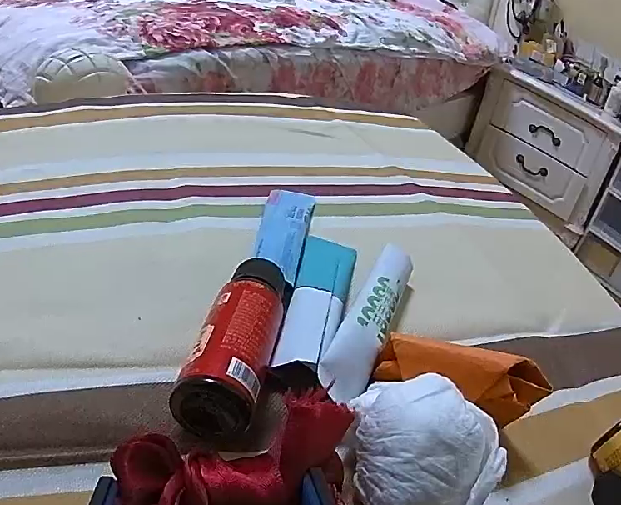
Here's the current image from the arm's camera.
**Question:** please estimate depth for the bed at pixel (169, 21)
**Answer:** Approximately 60.6 centimeters

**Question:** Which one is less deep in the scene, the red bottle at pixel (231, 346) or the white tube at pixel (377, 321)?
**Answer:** The red bottle

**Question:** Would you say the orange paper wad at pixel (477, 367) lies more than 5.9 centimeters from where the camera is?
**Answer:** Yes

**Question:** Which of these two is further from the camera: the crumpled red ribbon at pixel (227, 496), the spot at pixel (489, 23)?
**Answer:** The spot at pixel (489, 23)

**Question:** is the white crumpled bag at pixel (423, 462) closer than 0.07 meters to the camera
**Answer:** No

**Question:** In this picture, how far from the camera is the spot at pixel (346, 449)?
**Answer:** Approximately 12.8 centimeters

